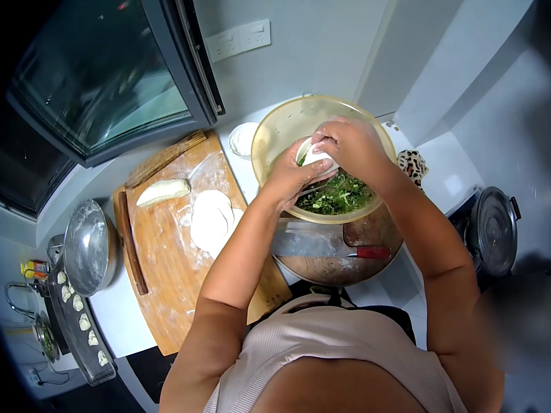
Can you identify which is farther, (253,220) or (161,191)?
(161,191)

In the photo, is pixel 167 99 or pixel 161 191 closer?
pixel 161 191

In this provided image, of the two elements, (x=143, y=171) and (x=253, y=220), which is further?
(x=143, y=171)

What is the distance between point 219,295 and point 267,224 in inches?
5.49

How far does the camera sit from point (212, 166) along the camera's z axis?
2.221 feet

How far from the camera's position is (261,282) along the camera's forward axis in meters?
0.556

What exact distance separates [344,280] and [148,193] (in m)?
0.643

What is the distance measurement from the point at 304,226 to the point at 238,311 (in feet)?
0.943

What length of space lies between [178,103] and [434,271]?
0.926m

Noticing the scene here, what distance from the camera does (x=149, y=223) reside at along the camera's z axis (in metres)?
0.632

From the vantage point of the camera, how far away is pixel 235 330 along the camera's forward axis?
27.5 cm

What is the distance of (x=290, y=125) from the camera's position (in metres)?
0.682

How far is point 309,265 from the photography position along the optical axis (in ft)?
1.658

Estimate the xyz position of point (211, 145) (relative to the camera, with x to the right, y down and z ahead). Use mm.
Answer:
(-227, -211, 703)

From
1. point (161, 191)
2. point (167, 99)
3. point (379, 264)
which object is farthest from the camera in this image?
point (167, 99)

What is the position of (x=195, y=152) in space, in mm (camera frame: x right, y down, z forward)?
(-286, -191, 703)

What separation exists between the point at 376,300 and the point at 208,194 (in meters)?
1.228

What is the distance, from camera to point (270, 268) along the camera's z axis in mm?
568

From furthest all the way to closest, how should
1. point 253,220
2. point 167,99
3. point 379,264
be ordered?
point 167,99, point 379,264, point 253,220

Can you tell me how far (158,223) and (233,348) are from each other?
53.3 centimetres

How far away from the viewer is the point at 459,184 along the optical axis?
1636 mm

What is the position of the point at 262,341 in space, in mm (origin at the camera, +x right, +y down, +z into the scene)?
(-22, 168, 228)

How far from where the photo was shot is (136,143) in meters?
0.621
